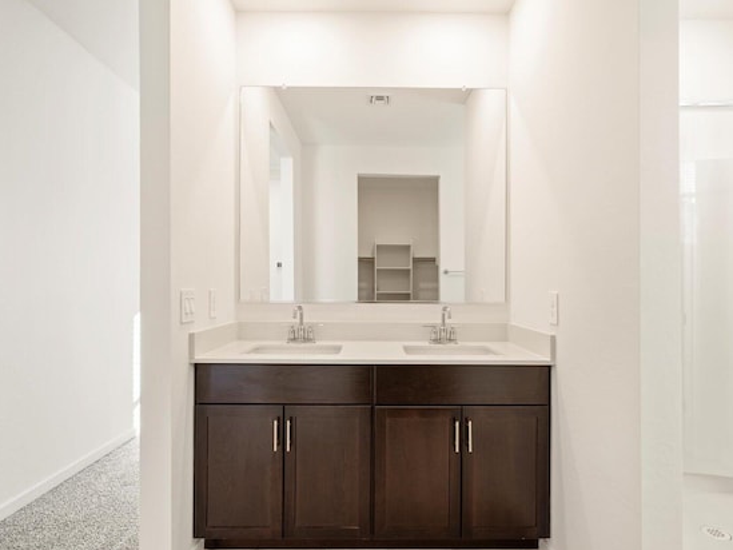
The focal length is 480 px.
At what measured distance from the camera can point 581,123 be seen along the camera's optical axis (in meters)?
1.73

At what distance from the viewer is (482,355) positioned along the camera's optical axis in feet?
7.12

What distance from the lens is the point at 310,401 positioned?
2044 mm

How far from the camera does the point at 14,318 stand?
2.51m

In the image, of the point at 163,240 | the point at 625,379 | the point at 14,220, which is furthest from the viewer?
the point at 14,220

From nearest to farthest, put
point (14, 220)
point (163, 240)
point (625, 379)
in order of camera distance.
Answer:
point (625, 379)
point (163, 240)
point (14, 220)

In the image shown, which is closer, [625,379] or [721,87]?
[625,379]

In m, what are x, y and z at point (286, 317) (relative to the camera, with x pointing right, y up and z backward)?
(-0.45, -0.24, -2.66)

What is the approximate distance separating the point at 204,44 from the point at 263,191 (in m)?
0.77

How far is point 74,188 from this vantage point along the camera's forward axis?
3.02 m

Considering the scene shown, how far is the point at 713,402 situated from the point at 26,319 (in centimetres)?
374

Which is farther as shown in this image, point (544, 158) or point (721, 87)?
point (721, 87)

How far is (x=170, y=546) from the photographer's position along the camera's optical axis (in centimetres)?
178

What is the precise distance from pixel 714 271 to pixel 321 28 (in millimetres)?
2525

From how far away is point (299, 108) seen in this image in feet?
8.80

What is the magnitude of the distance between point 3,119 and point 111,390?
181cm

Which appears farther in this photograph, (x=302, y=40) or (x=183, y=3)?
(x=302, y=40)

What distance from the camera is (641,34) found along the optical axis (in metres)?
1.38

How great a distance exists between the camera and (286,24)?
104 inches

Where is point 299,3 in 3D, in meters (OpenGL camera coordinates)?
(-0.35, 1.43, -2.57)

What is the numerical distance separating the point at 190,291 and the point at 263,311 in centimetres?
69

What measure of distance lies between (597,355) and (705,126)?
5.93 ft

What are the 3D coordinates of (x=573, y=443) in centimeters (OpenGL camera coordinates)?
(79, -65, -179)
